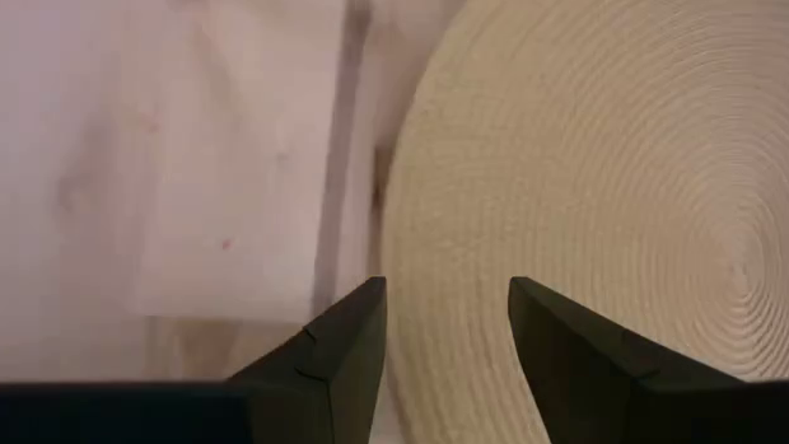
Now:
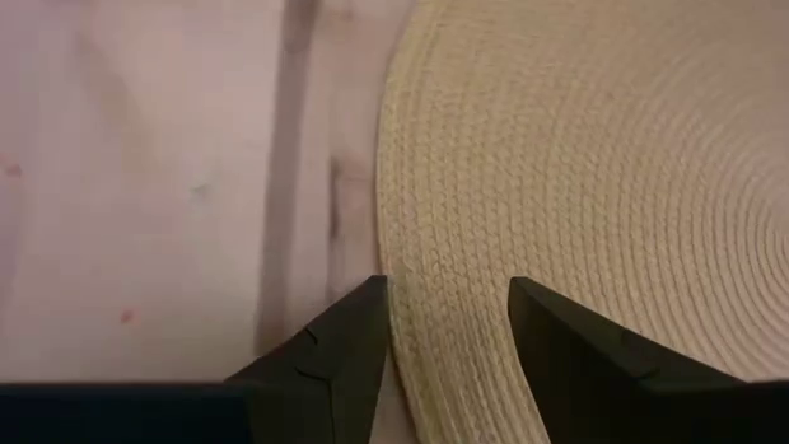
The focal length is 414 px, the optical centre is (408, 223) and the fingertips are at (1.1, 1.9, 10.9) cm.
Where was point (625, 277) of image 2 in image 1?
[584, 297]
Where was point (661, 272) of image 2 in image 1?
[615, 294]
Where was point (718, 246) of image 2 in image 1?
[662, 274]
